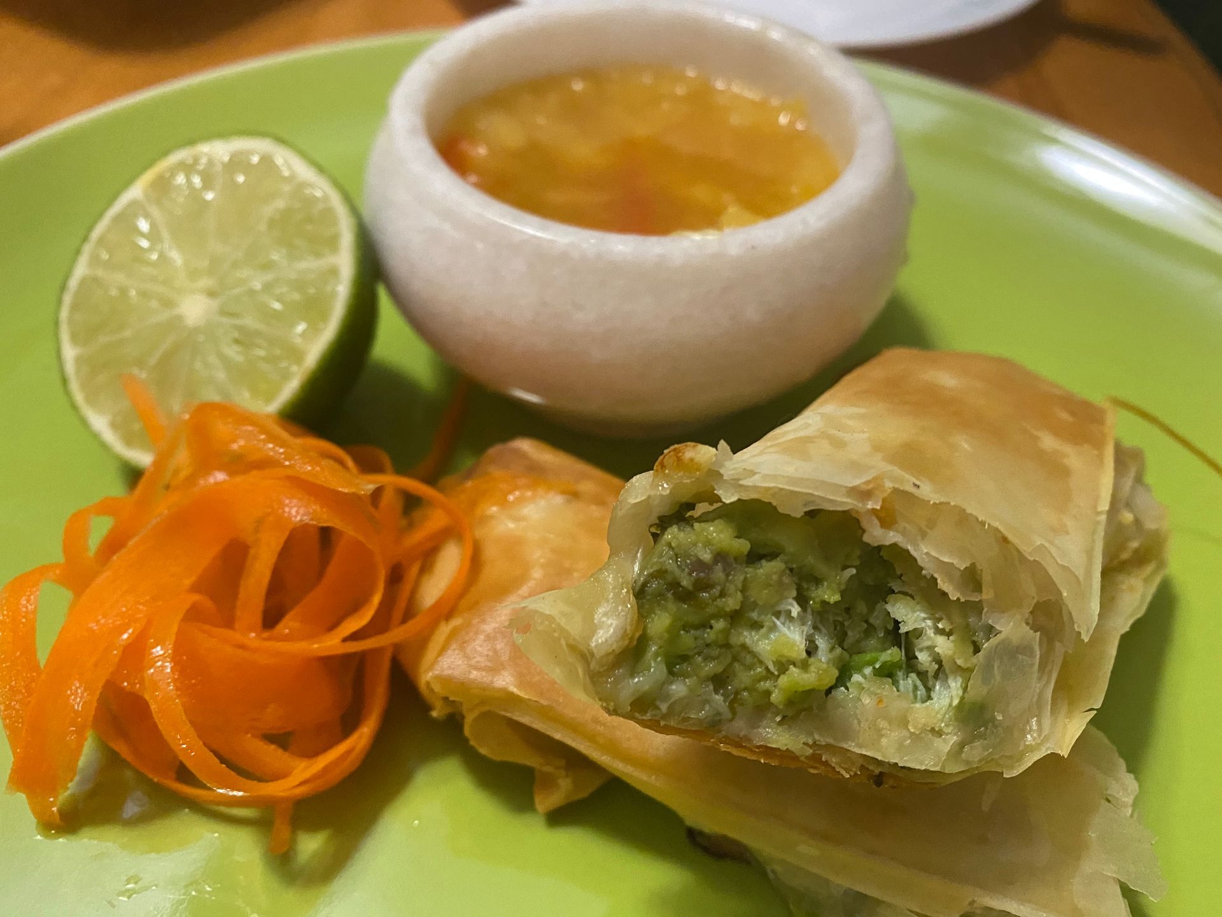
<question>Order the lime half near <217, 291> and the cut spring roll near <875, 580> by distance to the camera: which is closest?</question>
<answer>the cut spring roll</answer>
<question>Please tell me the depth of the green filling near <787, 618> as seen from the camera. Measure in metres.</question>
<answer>0.161 metres</answer>
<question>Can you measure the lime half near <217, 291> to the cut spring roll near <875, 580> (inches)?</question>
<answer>4.3 inches</answer>
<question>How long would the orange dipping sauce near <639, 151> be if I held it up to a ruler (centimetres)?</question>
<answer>6.1 centimetres</answer>
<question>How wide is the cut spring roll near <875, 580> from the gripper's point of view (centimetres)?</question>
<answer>4.3 centimetres</answer>
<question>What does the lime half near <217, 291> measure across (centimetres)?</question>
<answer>4.8 centimetres</answer>
